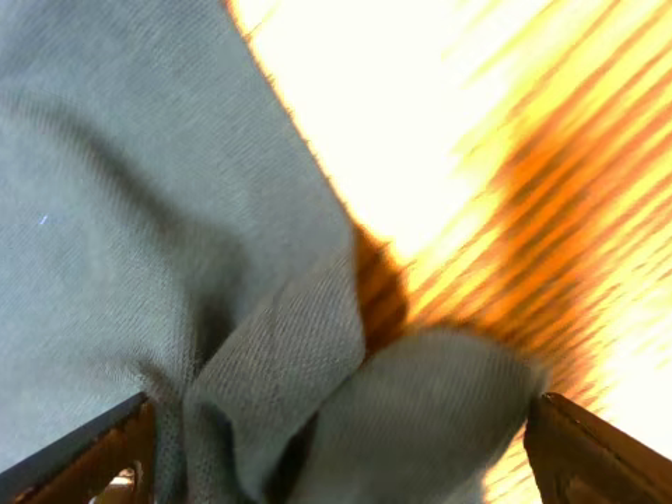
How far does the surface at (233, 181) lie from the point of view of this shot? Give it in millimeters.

Close to 110 mm.

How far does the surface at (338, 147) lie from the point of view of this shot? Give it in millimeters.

Close to 102 mm.

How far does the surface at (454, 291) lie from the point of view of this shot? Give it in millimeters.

Close to 102 mm.

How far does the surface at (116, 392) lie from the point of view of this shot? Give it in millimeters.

Close to 126 mm.

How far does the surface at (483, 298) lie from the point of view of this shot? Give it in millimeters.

Close to 101 mm.

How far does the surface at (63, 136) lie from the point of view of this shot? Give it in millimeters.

Close to 116 mm.

